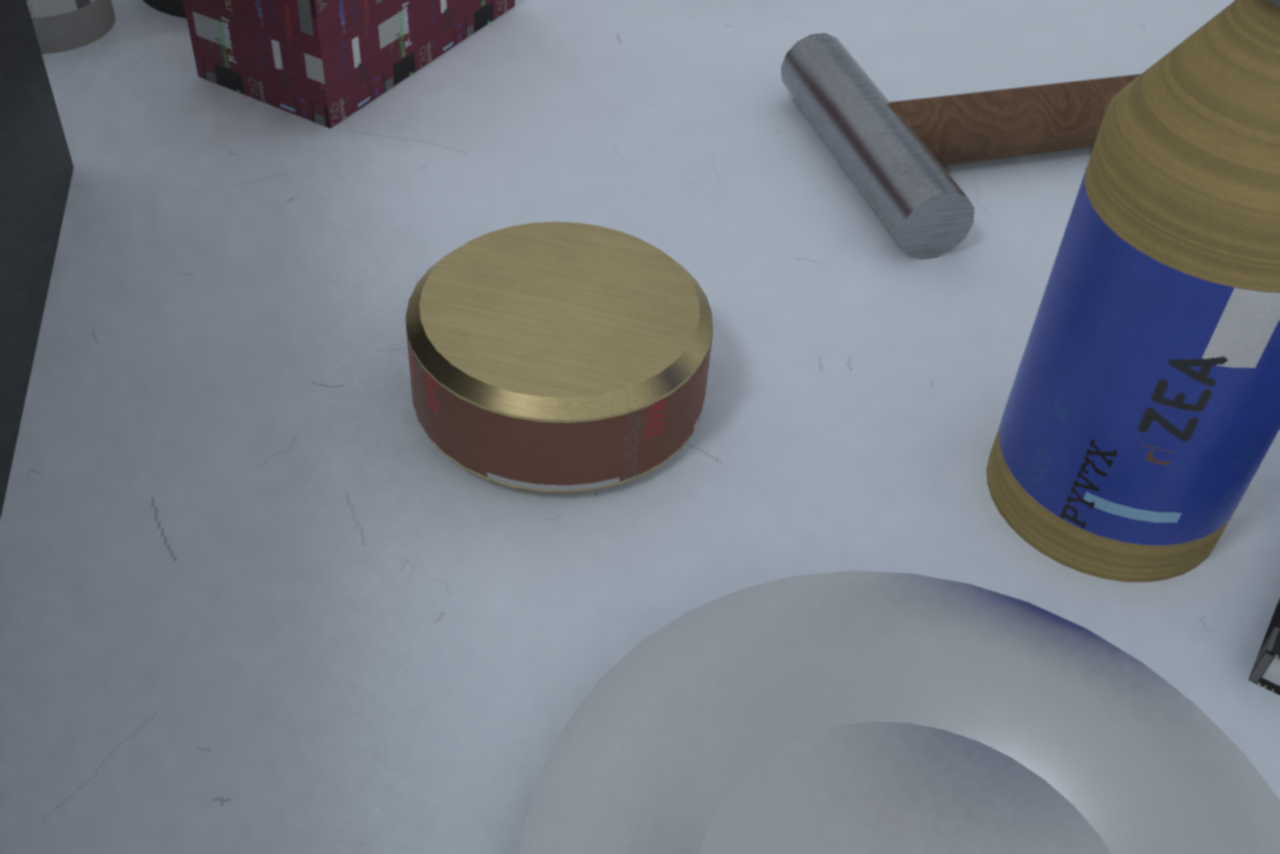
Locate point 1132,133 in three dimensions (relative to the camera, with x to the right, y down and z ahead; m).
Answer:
(0.107, -0.064, 0.285)

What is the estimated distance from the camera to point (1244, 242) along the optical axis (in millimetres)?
273

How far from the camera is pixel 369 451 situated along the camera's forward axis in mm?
366

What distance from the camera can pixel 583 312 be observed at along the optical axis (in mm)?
360

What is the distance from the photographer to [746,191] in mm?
469

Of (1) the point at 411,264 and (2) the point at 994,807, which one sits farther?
(1) the point at 411,264

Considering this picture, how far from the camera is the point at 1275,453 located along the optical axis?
0.386 m

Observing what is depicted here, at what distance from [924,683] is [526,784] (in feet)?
0.314

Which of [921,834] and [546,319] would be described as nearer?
[921,834]

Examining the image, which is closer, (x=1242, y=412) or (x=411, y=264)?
(x=1242, y=412)

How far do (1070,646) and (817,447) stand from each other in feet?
0.310

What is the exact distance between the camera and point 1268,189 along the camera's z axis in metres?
0.268

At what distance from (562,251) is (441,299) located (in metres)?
0.040

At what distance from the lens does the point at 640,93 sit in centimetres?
51.5

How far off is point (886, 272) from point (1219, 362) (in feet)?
0.516

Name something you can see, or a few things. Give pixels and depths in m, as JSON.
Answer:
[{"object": "hammer", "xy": [936, 127], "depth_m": 0.467}]

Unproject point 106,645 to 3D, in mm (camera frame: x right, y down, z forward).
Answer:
(-128, 52, 315)

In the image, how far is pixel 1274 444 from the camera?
0.389 meters
